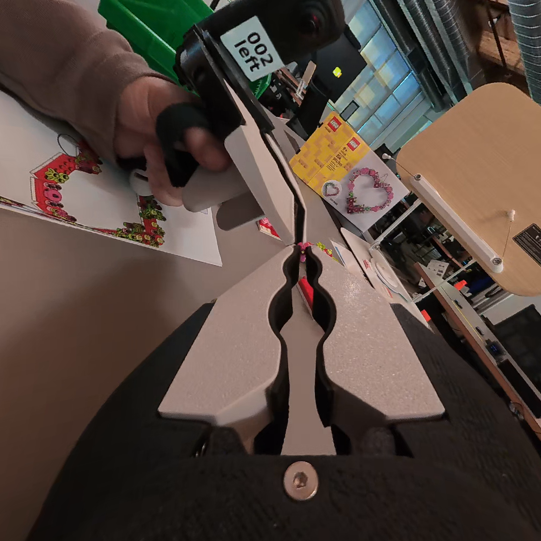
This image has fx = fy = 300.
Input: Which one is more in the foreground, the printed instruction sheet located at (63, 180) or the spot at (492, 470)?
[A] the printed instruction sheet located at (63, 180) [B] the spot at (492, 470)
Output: B
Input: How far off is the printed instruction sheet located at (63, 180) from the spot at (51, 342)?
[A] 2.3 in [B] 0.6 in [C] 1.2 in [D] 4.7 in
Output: D
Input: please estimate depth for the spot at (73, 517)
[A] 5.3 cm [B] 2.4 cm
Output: A
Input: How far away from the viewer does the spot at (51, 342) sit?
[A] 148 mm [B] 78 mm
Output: A
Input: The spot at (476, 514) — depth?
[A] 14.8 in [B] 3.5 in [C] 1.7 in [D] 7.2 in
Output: C
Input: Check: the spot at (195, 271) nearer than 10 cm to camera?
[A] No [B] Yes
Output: A
